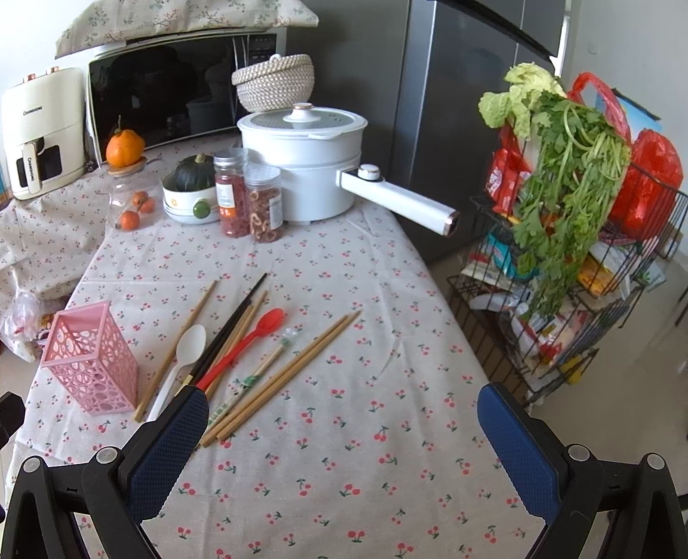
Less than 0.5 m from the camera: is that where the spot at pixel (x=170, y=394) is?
yes
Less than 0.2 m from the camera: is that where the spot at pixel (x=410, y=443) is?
no
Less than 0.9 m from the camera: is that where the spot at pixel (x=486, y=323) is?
yes
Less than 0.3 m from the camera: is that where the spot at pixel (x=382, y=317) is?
no
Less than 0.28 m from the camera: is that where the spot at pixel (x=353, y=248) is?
no
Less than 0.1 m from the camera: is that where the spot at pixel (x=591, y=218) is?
no
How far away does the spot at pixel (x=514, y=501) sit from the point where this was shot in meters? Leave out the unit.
0.222
